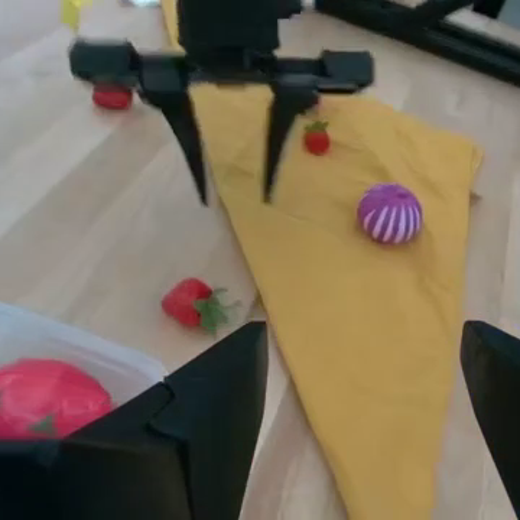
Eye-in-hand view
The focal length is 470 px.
Q1. With a tolerance of 50 millimeters, is the gripper pointed at the strawberry seen at [189, 304]? (yes/no)
A1. No

Q2. How far does the hand have to reach forward to get level with the strawberry seen at [189, 304]? A rough figure will do. Answer in a sentence.
A2. Only counting the approach direction, the strawberry seen at [189, 304] is forward of the fingertip plane by 183 millimeters.

Q3. Current distance from fingertips to the red toy fruit seen at [39, 397]? A rough figure will do. Answer in a sentence.
A3. Right now, the red toy fruit seen at [39, 397] is 204 millimeters from the gripper tips.

Q4. The purple striped ball: left or right of the hand? Answer in a sentence.
A4. For alignment with the purple striped ball, the direction of travel is right.

Q5. If the hand keeps moving straight where it points, how far until the fingertips are level with the purple striped ball? A rough figure will do. Answer in a sentence.
A5. Projected onto the approach axis, the distance from the fingertips to the purple striped ball comes to 273 millimeters.

